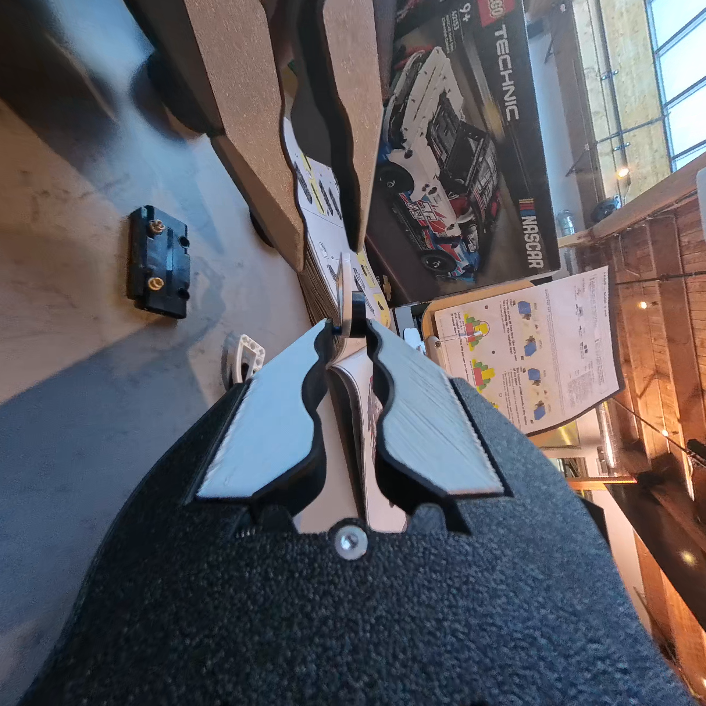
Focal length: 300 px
Prompt: Estimate the real-world distance between the spot at x=10, y=676 and the spot at x=330, y=432.
A. 34 cm
B. 22 cm
Response: B.

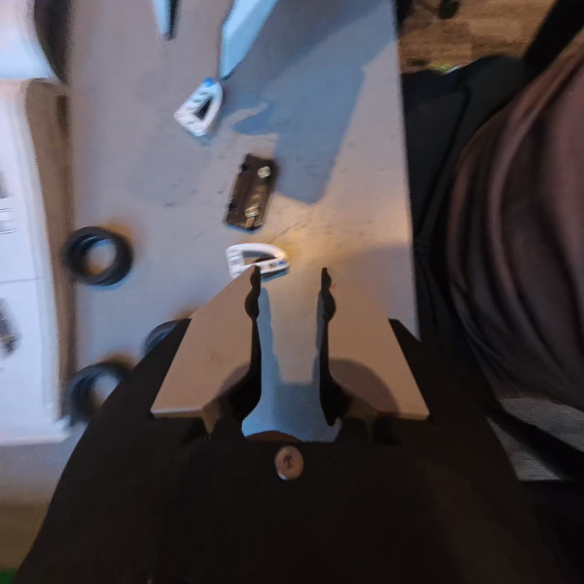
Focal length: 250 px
Prompt: Estimate the real-world distance between the spot at x=263, y=419 and the spot at x=481, y=418.
A. 5 cm
B. 15 cm
C. 8 cm
D. 26 cm
Response: B.

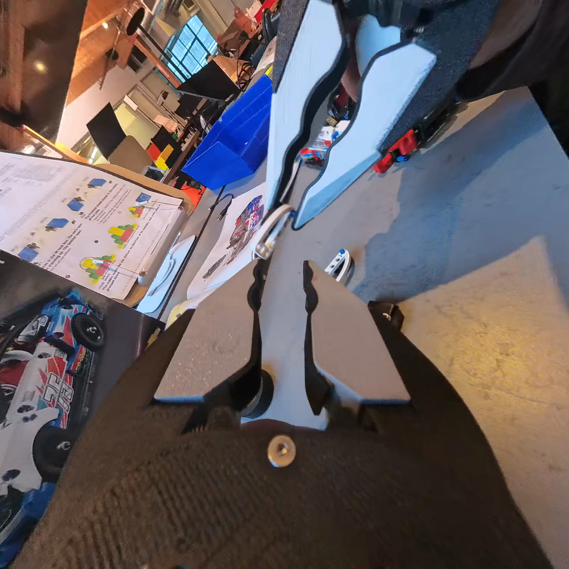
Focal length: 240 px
Prompt: Estimate the real-world distance between the spot at x=177, y=403 and the spot at x=75, y=220.
A. 25 cm
B. 59 cm
C. 38 cm
Response: B.

